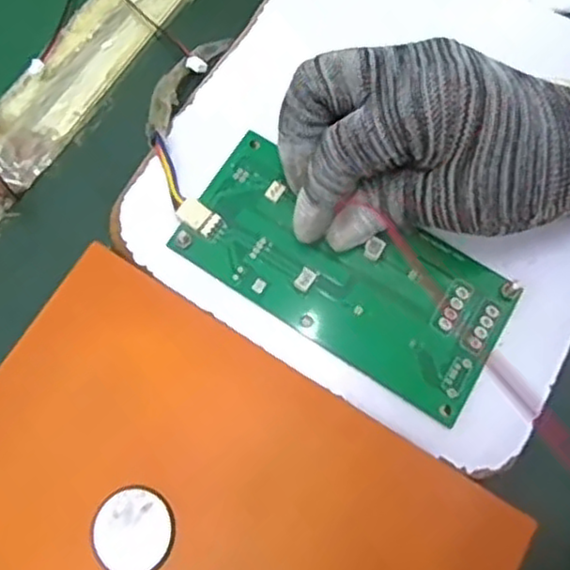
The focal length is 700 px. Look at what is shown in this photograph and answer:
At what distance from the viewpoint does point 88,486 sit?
0.270 metres

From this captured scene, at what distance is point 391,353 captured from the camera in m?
0.290

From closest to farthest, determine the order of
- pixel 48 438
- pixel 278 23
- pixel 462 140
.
pixel 462 140, pixel 48 438, pixel 278 23

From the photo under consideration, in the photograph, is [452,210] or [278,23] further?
[278,23]

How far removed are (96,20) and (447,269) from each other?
218mm

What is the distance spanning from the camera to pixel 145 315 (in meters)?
0.292

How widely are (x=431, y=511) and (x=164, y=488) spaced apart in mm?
98

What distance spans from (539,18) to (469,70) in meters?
0.123

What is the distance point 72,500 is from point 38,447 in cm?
2.4

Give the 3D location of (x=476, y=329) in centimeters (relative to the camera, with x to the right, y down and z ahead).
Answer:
(7.7, 1.7, 29.3)

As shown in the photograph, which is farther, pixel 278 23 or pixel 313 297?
pixel 278 23

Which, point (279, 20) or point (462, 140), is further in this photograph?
point (279, 20)

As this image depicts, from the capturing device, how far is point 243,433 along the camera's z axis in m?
0.279

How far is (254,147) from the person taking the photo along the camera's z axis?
0.311 metres

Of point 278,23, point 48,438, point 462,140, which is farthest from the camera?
point 278,23

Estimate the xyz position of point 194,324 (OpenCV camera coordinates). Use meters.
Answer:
(-0.037, 0.016, 0.292)

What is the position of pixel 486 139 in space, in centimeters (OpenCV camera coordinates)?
(7.1, -5.1, 24.5)

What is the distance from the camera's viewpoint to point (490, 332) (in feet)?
0.962

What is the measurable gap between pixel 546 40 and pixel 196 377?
231 millimetres

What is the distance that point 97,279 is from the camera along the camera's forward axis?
29.2 cm

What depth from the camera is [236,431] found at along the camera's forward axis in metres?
0.279

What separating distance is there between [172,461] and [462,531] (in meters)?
0.108

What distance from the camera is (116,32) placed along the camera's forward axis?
347 millimetres
